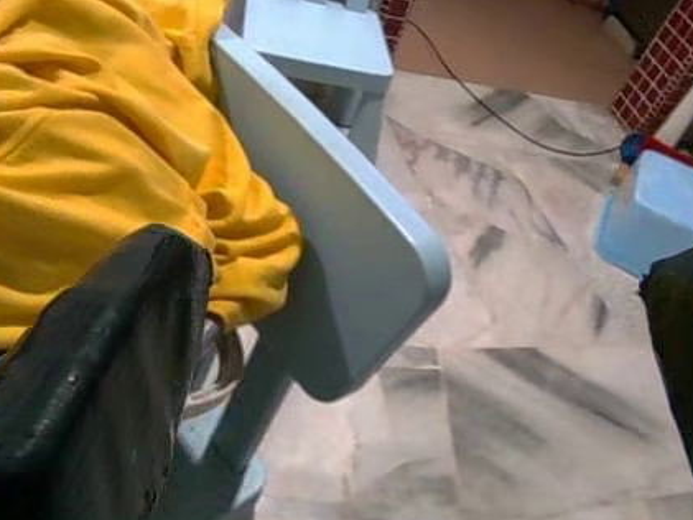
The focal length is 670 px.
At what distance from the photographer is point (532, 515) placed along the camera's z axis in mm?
1045

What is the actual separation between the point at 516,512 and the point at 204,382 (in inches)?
29.96

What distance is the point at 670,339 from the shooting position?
0.303ft

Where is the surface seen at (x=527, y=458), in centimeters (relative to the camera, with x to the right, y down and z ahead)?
(30.0, 32.8, 110.8)

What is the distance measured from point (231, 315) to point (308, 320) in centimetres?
11.3

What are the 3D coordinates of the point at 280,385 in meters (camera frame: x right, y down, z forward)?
(-0.056, 0.107, 0.581)

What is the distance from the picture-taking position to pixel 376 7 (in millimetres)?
1436

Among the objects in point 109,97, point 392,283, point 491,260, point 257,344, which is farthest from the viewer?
point 491,260

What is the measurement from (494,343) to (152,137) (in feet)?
3.136

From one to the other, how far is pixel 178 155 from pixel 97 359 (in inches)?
14.60

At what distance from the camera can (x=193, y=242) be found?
0.098m

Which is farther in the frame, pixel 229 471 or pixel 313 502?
pixel 313 502

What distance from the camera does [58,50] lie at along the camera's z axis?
379mm

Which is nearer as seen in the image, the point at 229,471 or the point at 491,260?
the point at 229,471

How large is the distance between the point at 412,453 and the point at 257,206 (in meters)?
0.701

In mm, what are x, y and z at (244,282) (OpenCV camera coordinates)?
(-64, 14, 429)

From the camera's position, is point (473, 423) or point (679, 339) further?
point (473, 423)

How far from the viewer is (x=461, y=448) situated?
1.083 meters

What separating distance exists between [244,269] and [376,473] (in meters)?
0.673

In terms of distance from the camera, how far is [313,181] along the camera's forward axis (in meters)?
0.488

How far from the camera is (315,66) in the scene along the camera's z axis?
1221 millimetres

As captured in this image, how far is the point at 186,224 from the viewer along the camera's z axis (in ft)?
1.258

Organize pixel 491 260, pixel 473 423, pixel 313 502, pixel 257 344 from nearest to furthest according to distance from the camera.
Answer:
pixel 257 344, pixel 313 502, pixel 473 423, pixel 491 260
